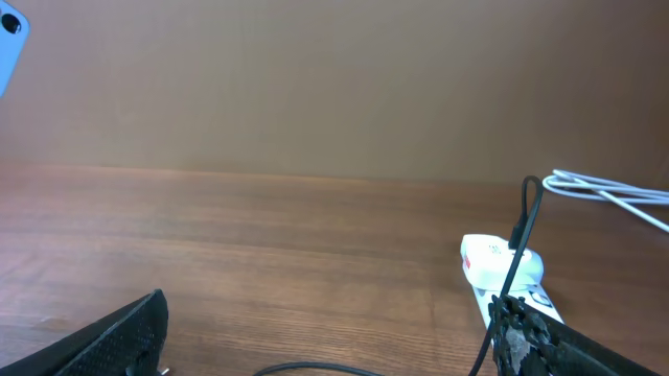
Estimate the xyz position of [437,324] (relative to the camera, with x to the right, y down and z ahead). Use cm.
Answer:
(10.3, 13.3, 32.7)

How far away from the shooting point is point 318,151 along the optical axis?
2.074ft

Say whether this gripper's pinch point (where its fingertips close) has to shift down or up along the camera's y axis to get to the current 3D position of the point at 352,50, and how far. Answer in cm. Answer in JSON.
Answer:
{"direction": "up", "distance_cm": 25.8}

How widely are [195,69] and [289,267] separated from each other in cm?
40.2

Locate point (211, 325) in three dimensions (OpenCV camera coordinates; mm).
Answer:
(-114, 132, 323)

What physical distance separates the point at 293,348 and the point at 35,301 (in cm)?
27.9

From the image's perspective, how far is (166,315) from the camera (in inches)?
3.76

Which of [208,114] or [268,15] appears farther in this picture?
[208,114]

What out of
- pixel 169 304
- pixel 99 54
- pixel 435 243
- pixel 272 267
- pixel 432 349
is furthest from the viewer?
pixel 99 54

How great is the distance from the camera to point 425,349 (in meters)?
0.300

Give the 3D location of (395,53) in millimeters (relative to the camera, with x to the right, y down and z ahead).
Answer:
(104, -216, 546)

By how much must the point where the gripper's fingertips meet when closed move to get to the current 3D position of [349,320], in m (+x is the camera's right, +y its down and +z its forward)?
(0.018, 0.095, 0.236)

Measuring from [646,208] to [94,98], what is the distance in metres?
0.980

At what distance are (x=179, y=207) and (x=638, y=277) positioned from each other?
0.622 m

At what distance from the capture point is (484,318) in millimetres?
329

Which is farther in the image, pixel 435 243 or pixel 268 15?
pixel 268 15

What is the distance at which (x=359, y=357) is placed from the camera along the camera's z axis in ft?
0.958

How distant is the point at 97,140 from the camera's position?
26.38 inches

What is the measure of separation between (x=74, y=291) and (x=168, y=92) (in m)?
0.381

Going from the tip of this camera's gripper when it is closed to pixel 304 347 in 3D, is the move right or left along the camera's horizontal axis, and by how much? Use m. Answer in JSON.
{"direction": "left", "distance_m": 0.023}

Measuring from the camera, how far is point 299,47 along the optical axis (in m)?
0.558

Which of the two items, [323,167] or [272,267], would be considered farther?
[323,167]

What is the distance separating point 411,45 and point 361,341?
0.445 meters

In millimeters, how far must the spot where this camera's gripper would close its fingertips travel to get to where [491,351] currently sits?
269

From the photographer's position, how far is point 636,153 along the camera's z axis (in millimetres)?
575

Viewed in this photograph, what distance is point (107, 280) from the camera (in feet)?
1.245

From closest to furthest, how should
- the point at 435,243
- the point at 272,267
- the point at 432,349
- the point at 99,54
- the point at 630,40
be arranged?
the point at 432,349, the point at 272,267, the point at 435,243, the point at 630,40, the point at 99,54
